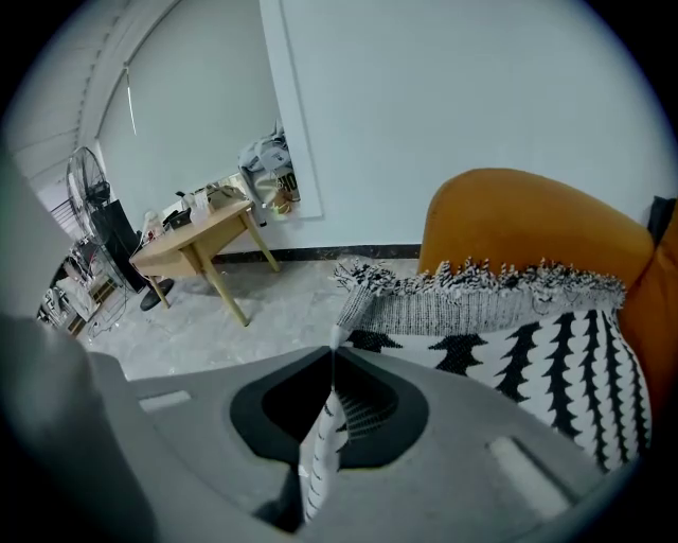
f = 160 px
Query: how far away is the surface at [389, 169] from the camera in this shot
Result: Close to 24.1 inches.
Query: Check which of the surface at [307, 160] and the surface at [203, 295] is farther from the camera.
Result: Probably the surface at [203, 295].
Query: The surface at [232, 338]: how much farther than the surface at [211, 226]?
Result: 6.8 inches more distance.
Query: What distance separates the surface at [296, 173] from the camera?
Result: It's 27.2 inches away.
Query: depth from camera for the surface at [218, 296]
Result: Its depth is about 34.8 inches.
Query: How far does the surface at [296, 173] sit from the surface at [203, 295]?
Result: Somewhere around 39.2 inches.
